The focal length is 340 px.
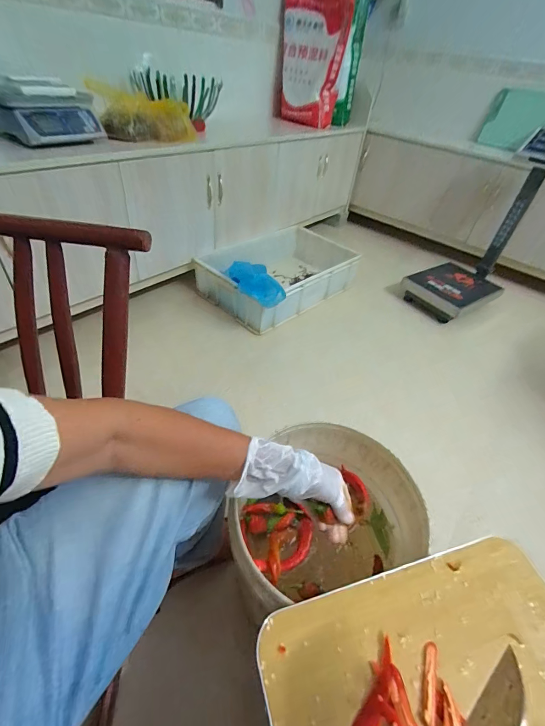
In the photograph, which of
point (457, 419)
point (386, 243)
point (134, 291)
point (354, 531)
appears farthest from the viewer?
point (386, 243)

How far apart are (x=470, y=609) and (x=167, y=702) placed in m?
0.549

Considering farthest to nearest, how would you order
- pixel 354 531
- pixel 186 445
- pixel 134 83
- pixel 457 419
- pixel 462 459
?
pixel 134 83 > pixel 457 419 > pixel 462 459 > pixel 354 531 > pixel 186 445

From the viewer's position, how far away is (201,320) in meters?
1.502

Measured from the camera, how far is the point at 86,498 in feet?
1.271

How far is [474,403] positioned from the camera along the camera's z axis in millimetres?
1211

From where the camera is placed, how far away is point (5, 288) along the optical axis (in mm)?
999

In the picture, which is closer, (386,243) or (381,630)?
(381,630)

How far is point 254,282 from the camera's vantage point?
120.1 centimetres

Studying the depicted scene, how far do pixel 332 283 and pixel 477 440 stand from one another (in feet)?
2.838

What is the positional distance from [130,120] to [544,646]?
1.681 m

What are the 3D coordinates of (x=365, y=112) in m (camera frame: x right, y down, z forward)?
(0.544, -1.460, 1.966)

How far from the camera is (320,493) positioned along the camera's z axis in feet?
1.416

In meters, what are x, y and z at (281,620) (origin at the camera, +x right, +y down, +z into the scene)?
(0.011, 0.307, 0.402)

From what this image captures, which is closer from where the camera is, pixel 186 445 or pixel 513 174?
pixel 186 445

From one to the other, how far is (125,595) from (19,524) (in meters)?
0.143

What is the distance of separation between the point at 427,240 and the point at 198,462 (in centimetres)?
215.4

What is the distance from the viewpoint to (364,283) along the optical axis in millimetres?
1577

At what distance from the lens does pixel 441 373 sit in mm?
1311

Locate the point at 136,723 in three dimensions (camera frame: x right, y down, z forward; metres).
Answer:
(-0.229, 0.611, 0.571)

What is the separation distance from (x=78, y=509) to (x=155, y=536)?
0.300 feet

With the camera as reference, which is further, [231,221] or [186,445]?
[231,221]

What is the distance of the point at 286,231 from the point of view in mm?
1744
